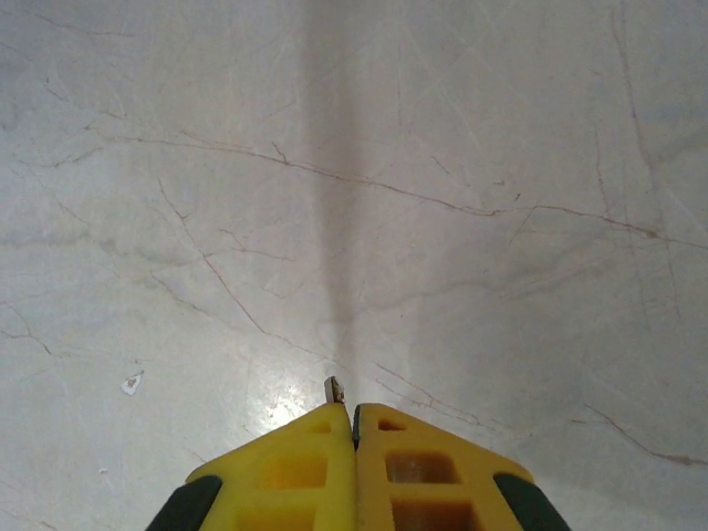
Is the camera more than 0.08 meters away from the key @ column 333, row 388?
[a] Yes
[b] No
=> a
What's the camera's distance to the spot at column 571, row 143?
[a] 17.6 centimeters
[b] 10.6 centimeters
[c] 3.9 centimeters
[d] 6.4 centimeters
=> b
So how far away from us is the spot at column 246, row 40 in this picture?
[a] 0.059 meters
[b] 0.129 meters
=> b
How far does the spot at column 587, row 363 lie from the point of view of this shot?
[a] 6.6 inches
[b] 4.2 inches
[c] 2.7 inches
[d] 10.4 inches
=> b
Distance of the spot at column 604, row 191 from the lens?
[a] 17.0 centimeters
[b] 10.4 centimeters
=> b
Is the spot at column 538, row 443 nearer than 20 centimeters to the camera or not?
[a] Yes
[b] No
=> a
